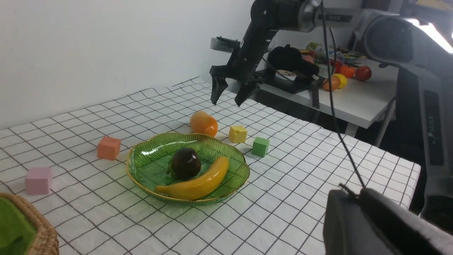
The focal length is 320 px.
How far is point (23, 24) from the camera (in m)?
0.714
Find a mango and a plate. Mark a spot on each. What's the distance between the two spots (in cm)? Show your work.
Mango: pixel (204, 124), depth: about 81.8 cm
Plate: pixel (148, 159), depth: about 70.8 cm
Gap in the image plane: about 13.9 cm
Depth gap = 81.8 - 70.8 = 11.0 cm
Straight-line distance = sqrt(gap in the image plane^2 + depth gap^2) = sqrt(13.9^2 + 11.0^2) = 17.7 cm
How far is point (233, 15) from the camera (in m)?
1.300
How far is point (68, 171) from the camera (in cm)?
66.5
